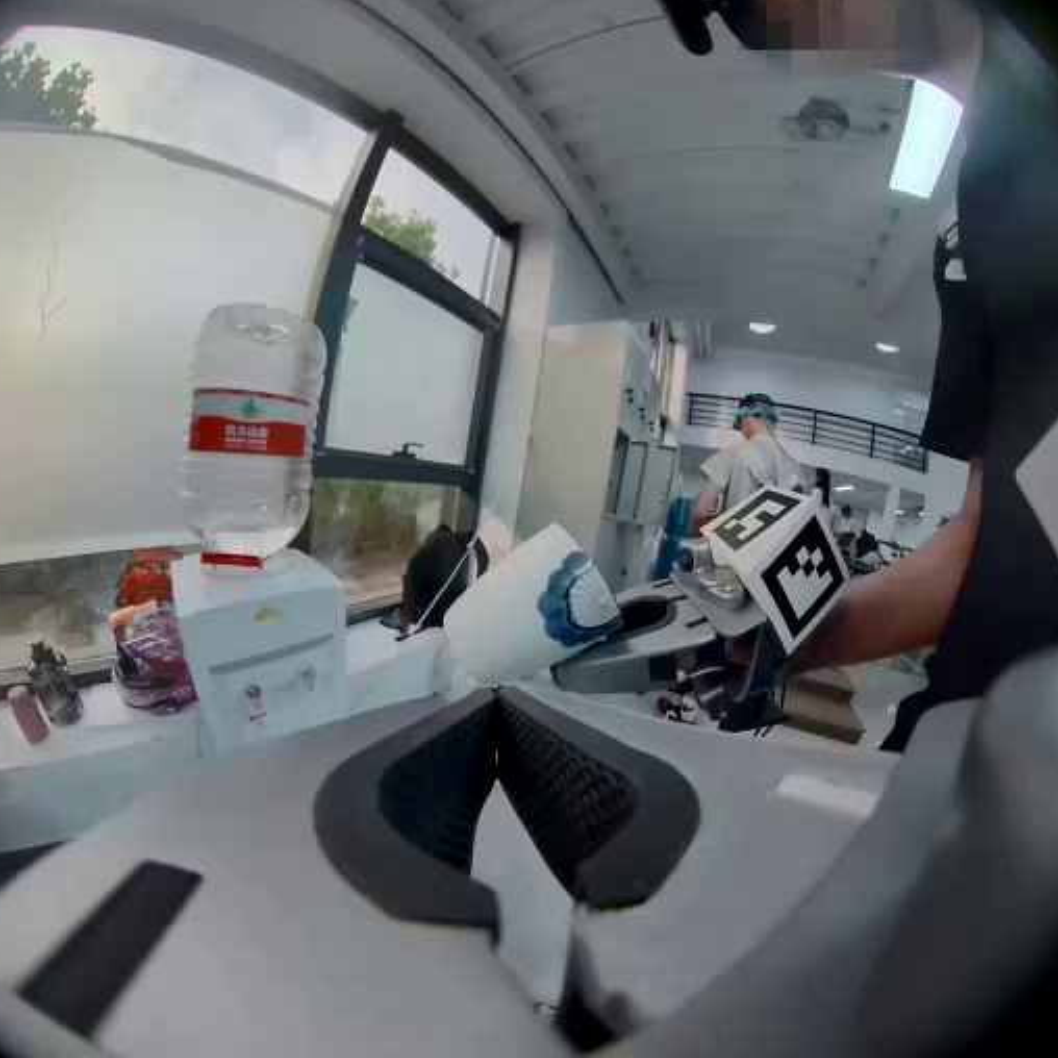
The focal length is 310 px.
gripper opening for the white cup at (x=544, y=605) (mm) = 67
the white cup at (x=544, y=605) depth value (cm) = 16.6
